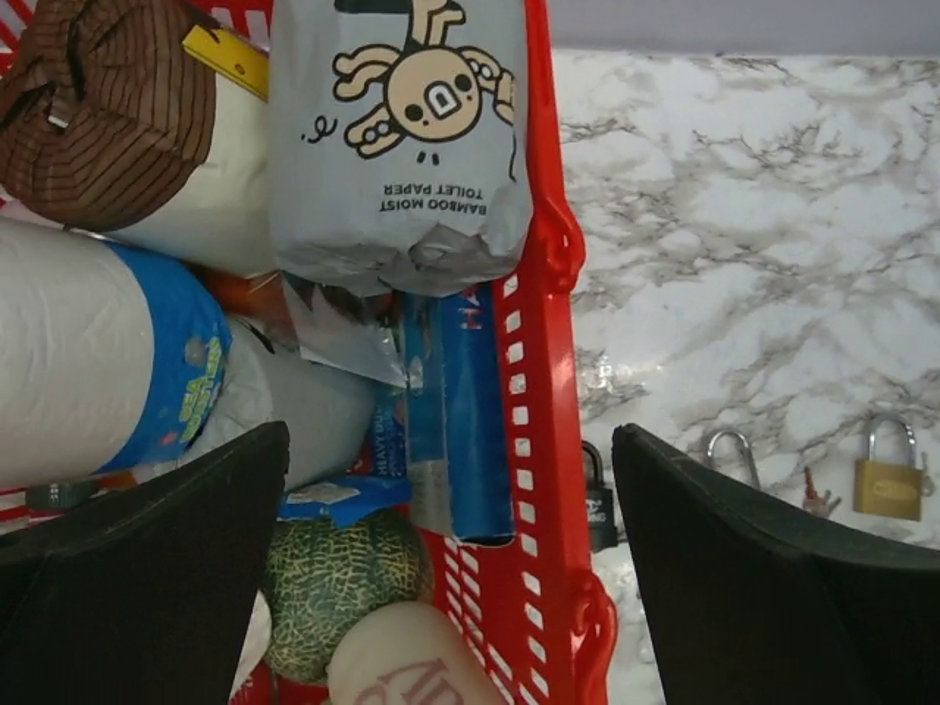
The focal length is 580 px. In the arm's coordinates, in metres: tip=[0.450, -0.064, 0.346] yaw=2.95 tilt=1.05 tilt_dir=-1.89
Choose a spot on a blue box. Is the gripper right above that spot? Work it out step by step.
Blue box: pixel (458, 419)
Going straight down, the gripper lands at: (389, 444)
Error right in the picture ≈ 0.028 m
Error up in the picture ≈ 0.012 m
Picture right, in the arm's axes = (cos(yaw), sin(yaw)) = (cos(2.95), sin(2.95)) = (-0.982, 0.190)
Picture up, in the arm's axes = (-sin(yaw), cos(yaw)) = (-0.190, -0.982)
Move = error right * picture right + error up * picture up = 0.028 * (-0.982, 0.190) + 0.012 * (-0.190, -0.982) = (-0.030, -0.006) m
New position = tip + move = (0.450, -0.064) + (-0.030, -0.006) = (0.420, -0.070) m
Distance to move = sqrt((-0.030)^2 + (-0.006)^2) = 0.031 m
Lined up (within 0.02 m)? 0.031 >= 0.02, so no
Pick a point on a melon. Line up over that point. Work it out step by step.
Melon: pixel (340, 580)
Going straight down, the gripper lands at: (389, 444)
Error right in the picture ≈ -0.030 m
Error up in the picture ≈ -0.079 m
Picture right, in the arm's axes = (cos(yaw), sin(yaw)) = (cos(2.95), sin(2.95)) = (-0.982, 0.190)
Picture up, in the arm's axes = (-sin(yaw), cos(yaw)) = (-0.190, -0.982)
Move = error right * picture right + error up * picture up = -0.030 * (-0.982, 0.190) + (-0.079) * (-0.190, -0.982) = (0.044, 0.072) m
New position = tip + move = (0.450, -0.064) + (0.044, 0.072) = (0.494, 0.008) m
Distance to move = sqrt(0.044^2 + 0.072^2) = 0.084 m
Lined up before the move (within 0.02 m)? 0.084 >= 0.02, so no
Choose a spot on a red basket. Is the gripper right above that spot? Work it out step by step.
Red basket: pixel (547, 369)
Going straight down, the gripper lands at: (389, 444)
Error right in the picture ≈ 0.060 m
Error up in the picture ≈ 0.031 m
Picture right, in the arm's axes = (cos(yaw), sin(yaw)) = (cos(2.95), sin(2.95)) = (-0.982, 0.190)
Picture up, in the arm's axes = (-sin(yaw), cos(yaw)) = (-0.190, -0.982)
Move = error right * picture right + error up * picture up = 0.060 * (-0.982, 0.190) + 0.031 * (-0.190, -0.982) = (-0.065, -0.019) m
New position = tip + move = (0.450, -0.064) + (-0.065, -0.019) = (0.385, -0.083) m
Distance to move = sqrt((-0.065)^2 + (-0.019)^2) = 0.068 m
Lined up (within 0.02 m)? 0.068 >= 0.02, so no
